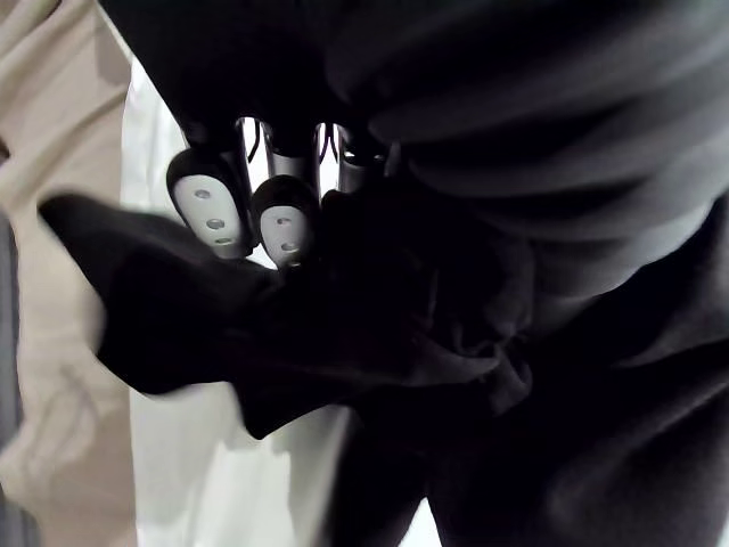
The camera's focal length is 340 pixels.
Query: distance camera the black cloth near (399, 343)
Roughly is fine. Spell it out.
Result: ninety-one millimetres
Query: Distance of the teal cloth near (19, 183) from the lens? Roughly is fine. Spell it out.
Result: can't see any teal cloth
